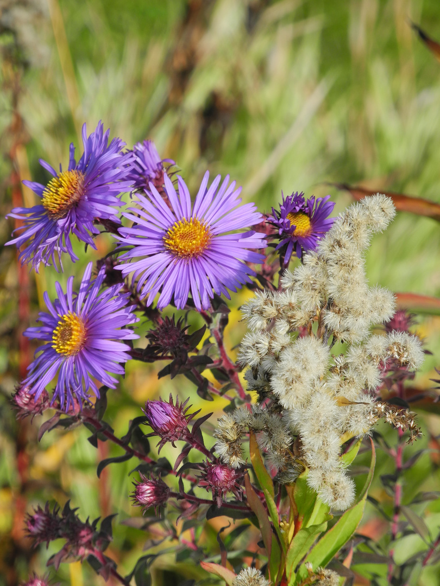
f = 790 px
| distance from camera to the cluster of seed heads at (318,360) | 18 centimetres |
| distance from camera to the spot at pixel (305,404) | 18 centimetres |
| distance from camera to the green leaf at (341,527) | 19 centimetres |
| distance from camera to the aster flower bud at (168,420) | 20 centimetres |
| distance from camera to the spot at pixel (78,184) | 23 centimetres |
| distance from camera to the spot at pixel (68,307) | 23 centimetres |
